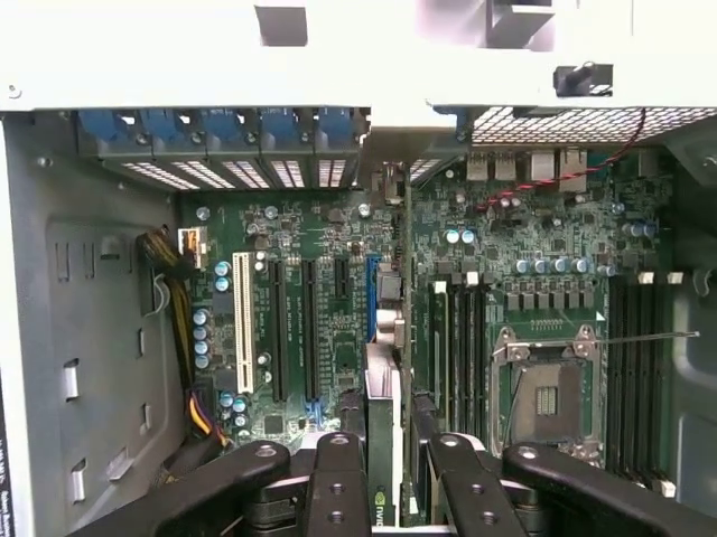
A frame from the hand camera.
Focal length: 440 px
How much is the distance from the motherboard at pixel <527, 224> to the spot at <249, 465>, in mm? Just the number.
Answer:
247
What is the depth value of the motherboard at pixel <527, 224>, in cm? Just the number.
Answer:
28.7
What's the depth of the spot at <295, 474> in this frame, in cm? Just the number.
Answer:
9.7
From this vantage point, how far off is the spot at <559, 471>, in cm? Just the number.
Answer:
9.1
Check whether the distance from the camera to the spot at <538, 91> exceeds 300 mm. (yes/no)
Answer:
No
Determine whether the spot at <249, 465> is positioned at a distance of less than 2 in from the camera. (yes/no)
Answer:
No
